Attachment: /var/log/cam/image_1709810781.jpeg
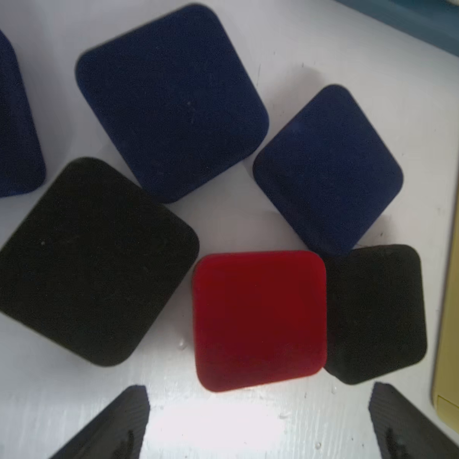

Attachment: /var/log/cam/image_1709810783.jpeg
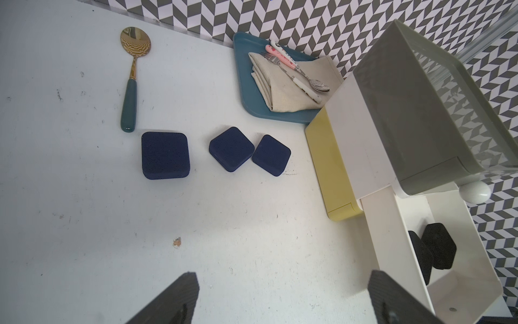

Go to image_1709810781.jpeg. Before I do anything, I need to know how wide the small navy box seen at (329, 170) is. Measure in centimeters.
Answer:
Close to 6.4 centimeters.
